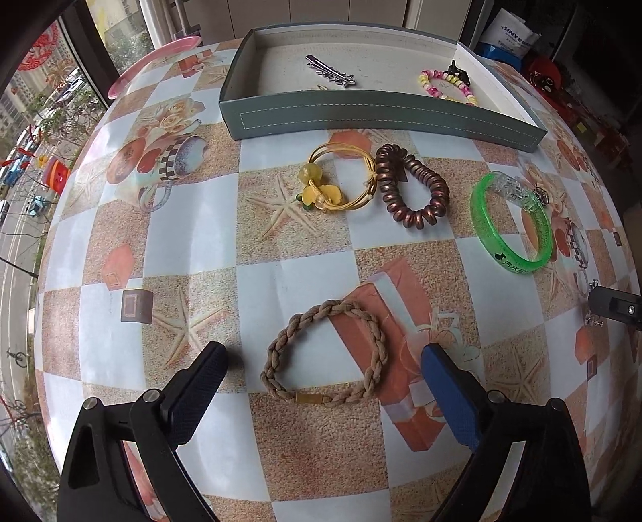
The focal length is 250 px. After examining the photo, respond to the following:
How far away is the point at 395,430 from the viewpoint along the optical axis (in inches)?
4.07

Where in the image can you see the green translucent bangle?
[511, 225]

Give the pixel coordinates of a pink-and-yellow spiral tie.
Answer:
(449, 85)

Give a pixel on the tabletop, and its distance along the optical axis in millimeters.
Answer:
[193,225], 134 millimeters

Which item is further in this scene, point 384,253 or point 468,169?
point 468,169

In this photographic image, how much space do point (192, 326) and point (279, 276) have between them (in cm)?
5.5

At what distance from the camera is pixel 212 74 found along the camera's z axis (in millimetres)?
191

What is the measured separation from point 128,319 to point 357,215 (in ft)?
0.50

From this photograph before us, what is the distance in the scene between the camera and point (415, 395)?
0.356ft

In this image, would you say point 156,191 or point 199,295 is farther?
point 156,191

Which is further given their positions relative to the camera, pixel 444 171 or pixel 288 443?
pixel 444 171

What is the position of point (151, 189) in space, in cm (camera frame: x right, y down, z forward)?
(-12.7, -6.3, 14.2)

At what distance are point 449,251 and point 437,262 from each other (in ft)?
0.04

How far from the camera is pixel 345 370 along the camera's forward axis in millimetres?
113

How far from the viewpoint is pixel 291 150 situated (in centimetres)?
14.9

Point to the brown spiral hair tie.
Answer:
[413, 186]

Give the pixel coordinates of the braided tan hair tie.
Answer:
(324, 357)

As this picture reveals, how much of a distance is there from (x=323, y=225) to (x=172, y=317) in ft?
0.32

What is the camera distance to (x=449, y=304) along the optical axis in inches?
4.81

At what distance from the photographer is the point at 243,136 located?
0.489 feet

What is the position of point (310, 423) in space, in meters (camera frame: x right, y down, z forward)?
(-0.007, 0.072, 0.105)

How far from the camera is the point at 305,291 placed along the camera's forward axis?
123mm

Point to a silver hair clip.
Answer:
(331, 71)
